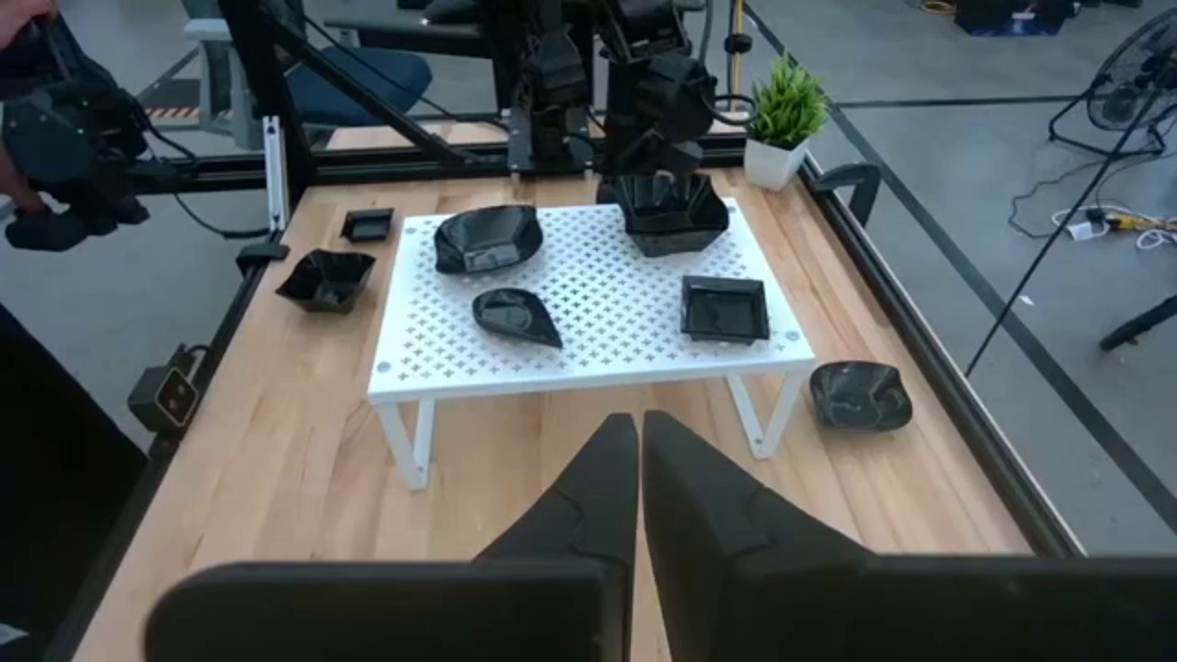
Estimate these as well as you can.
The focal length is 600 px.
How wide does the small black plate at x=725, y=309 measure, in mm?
61 millimeters.
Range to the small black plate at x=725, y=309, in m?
0.441 meters.
